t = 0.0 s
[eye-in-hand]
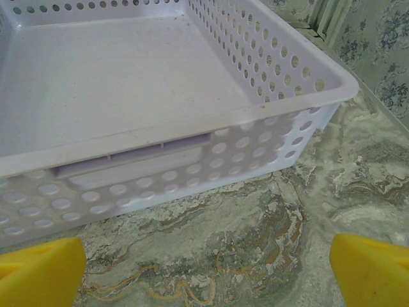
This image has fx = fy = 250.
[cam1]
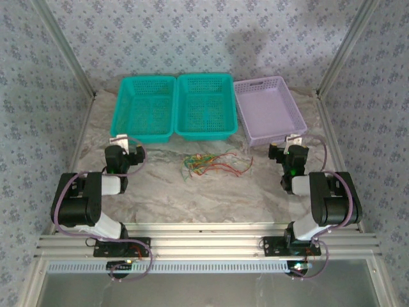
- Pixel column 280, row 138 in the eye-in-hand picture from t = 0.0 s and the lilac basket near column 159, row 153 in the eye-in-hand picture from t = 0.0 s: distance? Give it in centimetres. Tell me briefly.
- Around 7.7 centimeters, point to point.
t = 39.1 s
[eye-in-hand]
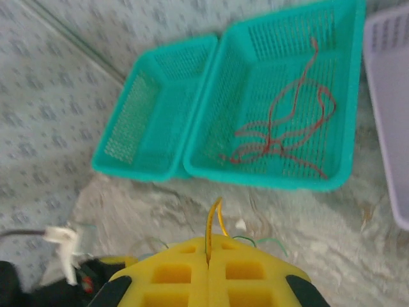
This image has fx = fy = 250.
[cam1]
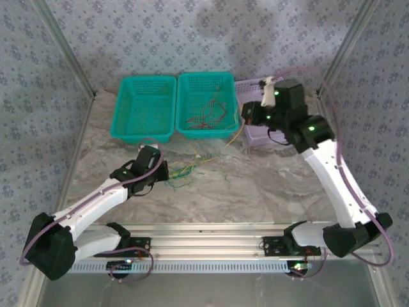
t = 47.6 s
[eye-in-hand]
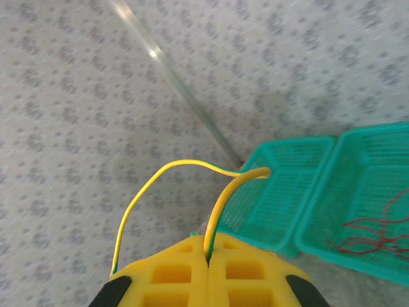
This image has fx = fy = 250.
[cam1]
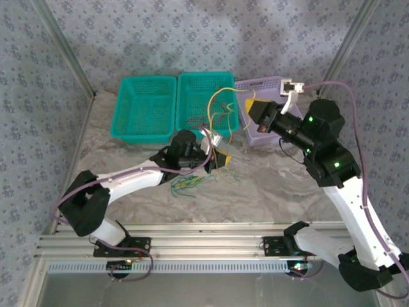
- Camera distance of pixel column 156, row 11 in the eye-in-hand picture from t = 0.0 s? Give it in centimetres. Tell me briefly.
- It's roughly 36.4 centimeters from the lens.
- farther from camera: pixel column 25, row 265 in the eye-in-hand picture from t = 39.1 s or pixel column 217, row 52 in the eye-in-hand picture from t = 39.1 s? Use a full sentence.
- Pixel column 25, row 265 in the eye-in-hand picture from t = 39.1 s, it's more distant.
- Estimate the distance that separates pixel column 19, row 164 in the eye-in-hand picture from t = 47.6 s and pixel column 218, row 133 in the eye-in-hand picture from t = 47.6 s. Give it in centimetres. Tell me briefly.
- About 65.5 centimeters.
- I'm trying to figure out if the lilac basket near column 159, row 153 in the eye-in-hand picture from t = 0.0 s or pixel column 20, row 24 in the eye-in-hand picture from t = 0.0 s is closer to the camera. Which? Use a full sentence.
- The lilac basket near column 159, row 153 in the eye-in-hand picture from t = 0.0 s is the nearer one.
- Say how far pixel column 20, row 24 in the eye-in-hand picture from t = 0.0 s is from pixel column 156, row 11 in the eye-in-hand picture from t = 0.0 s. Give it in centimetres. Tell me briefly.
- Approximately 17.9 centimeters.
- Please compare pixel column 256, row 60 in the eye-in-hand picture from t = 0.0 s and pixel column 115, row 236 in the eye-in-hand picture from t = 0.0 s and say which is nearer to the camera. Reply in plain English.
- Pixel column 115, row 236 in the eye-in-hand picture from t = 0.0 s, I think.
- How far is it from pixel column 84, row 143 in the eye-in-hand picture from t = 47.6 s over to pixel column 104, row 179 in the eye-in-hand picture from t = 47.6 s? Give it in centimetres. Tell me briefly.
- About 12.4 centimeters.
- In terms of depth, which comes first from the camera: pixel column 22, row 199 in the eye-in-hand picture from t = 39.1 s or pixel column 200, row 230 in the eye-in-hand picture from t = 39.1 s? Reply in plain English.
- Closer: pixel column 200, row 230 in the eye-in-hand picture from t = 39.1 s
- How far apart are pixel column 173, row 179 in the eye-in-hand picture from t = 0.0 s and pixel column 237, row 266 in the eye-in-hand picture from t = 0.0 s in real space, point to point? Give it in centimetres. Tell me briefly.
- I get 6.6 centimeters.
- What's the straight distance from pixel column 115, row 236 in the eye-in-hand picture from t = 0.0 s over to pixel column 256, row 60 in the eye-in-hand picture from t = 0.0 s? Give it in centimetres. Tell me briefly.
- Approximately 18.3 centimeters.
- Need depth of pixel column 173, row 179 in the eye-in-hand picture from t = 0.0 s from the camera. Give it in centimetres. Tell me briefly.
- Roughly 14.9 centimeters.
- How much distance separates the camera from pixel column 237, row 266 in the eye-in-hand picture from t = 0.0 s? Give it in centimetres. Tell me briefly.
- That's 15.2 centimeters.
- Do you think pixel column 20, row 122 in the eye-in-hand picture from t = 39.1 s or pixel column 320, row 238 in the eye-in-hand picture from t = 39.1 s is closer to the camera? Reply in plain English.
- Pixel column 320, row 238 in the eye-in-hand picture from t = 39.1 s.
